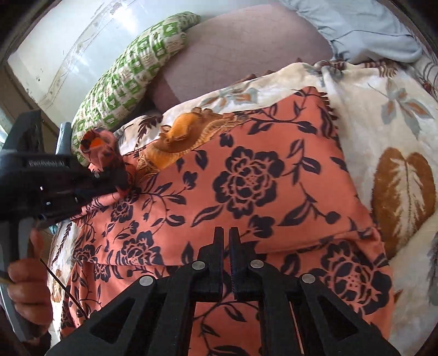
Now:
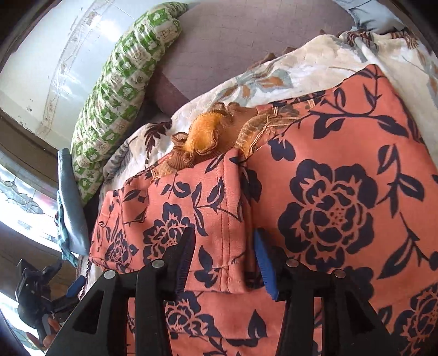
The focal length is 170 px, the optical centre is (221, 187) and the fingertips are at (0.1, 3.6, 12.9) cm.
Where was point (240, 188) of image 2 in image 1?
[194, 161]
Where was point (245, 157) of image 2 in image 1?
[203, 143]
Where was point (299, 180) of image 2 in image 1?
[231, 158]
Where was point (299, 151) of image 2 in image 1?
[236, 141]
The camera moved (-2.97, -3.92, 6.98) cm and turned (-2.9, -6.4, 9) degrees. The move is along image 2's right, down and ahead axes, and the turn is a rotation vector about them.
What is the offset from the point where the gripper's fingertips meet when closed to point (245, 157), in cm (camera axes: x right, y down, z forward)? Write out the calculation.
Same point in image 1: (203, 143)
Lens distortion: small
Corrected for the turn = (203, 143) rotated by (2.9, 6.4, -9) degrees = (214, 136)
Shift in x = 214 - 245 = -31 px
Pixels from centre = 214 - 221 = -7 px
Depth = (focal length * move right - pixels from centre * move ahead) / shift = (170 * (-2.97) - (-7) * 6.98) / (-31) = (-504.9 - (-48.86)) / (-31) = -456.04 / (-31) = 14.7 cm
Right of the camera = (x - centre x) * depth / focal length = (245 - 221) * 14.7 / 170 = 2.1 cm
Down from the camera = (y - centre y) * depth / focal length = (157 - 187) * 14.7 / 170 = -2.6 cm
Offset = (right, down, depth) - fingertips = (2.1, -2.6, 14.7) - (0.1, 3.6, 12.9) = (2.0, -6.2, 1.8) cm
Between the fingers? no
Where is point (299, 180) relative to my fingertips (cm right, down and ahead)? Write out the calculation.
Same point in image 1: (231, 158)
Lens distortion: too large to triangulate
Depth ≈ 11.0 cm
Right of the camera ≈ 5.5 cm
Down from the camera ≈ -0.5 cm
Offset = (right, down, depth) - fingertips = (5.5, -0.5, 11.0) - (0.1, 3.6, 12.9) = (5.4, -4.1, -1.9) cm
Between the fingers? no
